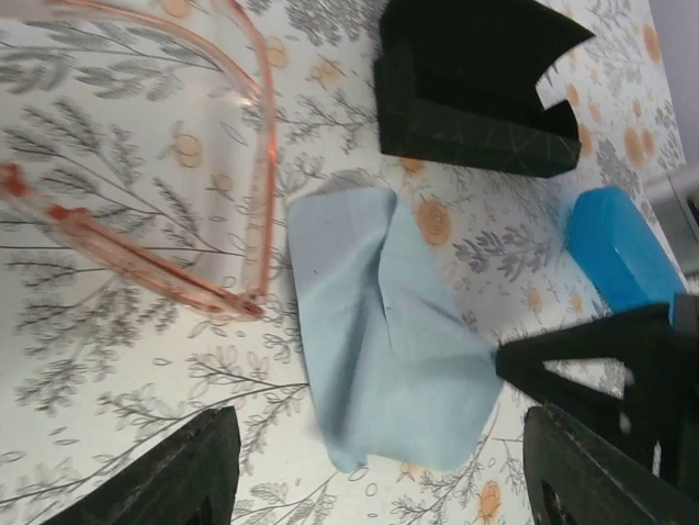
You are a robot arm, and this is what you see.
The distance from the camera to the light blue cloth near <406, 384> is 0.234 meters.
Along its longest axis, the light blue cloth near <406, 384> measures 0.141 meters.
